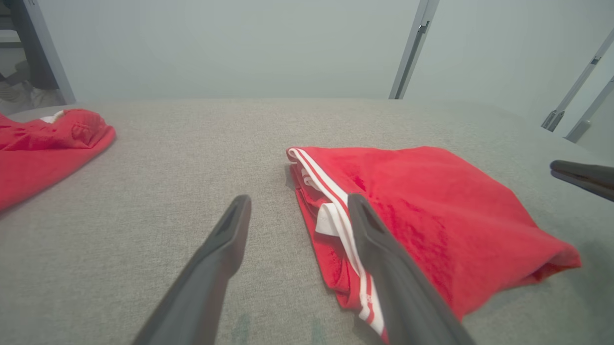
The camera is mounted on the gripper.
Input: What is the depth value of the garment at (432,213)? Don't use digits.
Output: nineteen centimetres
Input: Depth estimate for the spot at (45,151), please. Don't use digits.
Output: twenty-one centimetres
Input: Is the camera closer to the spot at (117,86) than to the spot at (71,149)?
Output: no
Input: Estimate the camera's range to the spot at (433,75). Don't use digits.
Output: eighty-six centimetres
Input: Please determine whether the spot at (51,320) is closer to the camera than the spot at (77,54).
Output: yes
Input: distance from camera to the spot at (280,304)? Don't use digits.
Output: seventeen centimetres
